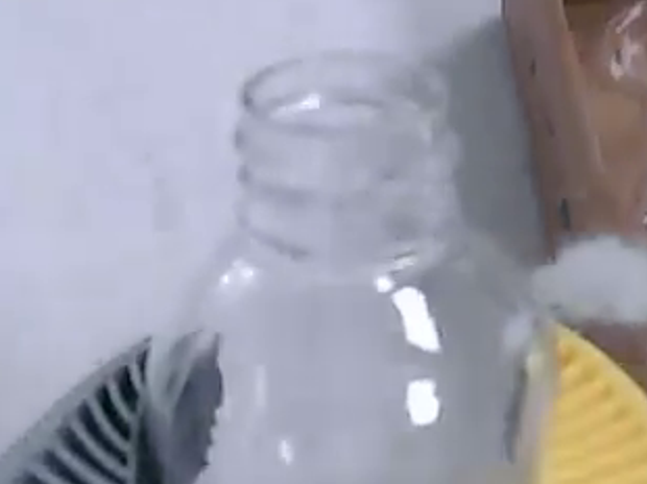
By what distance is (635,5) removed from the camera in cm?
26.0

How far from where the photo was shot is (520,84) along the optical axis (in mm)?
286

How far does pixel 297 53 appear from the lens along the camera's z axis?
0.309 metres

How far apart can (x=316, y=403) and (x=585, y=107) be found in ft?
0.406

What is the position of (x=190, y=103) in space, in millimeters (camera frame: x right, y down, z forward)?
(-43, -45, 302)

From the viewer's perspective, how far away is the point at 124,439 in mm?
132

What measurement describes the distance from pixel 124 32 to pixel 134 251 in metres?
0.088

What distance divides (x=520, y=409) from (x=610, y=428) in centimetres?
1.4

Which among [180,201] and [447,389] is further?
[180,201]

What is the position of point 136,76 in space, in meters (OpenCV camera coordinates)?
(-0.062, -0.055, 0.310)

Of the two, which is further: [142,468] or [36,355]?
[36,355]

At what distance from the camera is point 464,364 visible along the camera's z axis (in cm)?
12.5

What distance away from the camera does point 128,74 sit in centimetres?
31.1

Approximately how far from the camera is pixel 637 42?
267 mm

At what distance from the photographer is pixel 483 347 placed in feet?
0.419

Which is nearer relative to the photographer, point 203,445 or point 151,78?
point 203,445
